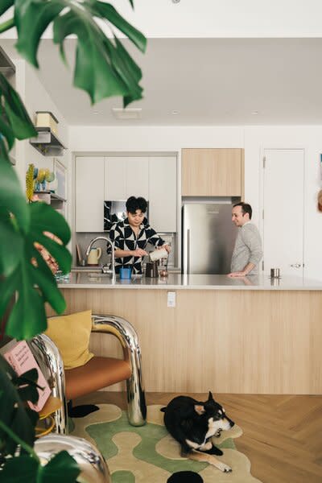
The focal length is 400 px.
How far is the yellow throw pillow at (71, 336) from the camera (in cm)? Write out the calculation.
Edges: (71, 313), (71, 369)
True span ≈ 30.6 cm
Apparent span = 369 - 313 = 56 px
Depth = focal length · true span / apparent span = 400 · 30.6 / 56 = 218.6 cm
